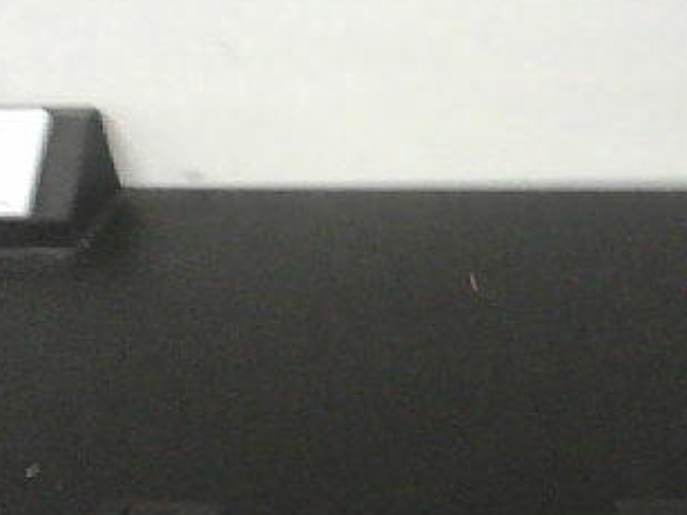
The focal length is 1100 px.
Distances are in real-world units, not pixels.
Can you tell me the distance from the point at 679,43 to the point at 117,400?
427 mm

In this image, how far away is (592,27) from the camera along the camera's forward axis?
0.734 meters

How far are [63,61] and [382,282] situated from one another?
29.1 centimetres

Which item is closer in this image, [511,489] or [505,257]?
[511,489]

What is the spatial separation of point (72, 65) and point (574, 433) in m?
0.459

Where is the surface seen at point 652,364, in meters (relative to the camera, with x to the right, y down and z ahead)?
(0.175, 0.061, 0.616)

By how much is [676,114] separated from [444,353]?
0.849 feet

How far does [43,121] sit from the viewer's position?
821 mm

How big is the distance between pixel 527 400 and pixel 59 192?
1.240 ft

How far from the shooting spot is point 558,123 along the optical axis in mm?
779

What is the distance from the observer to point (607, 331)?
64.6cm

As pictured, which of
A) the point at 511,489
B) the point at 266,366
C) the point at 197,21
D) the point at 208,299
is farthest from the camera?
the point at 197,21

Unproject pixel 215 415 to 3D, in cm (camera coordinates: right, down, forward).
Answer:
(-7.2, 8.9, 62.3)

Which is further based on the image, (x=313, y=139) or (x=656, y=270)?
(x=313, y=139)

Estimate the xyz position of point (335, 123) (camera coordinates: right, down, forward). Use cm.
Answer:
(-0.5, -9.7, 80.9)

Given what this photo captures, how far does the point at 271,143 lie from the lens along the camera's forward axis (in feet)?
2.714

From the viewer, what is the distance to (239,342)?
67.8 cm

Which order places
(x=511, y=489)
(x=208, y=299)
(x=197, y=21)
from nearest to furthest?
(x=511, y=489)
(x=208, y=299)
(x=197, y=21)

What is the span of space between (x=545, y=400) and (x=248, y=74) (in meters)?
0.337

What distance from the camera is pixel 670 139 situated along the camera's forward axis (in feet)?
2.528

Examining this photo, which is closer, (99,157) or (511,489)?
(511,489)

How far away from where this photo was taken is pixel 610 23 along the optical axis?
2.393 feet

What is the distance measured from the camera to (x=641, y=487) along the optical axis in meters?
0.538
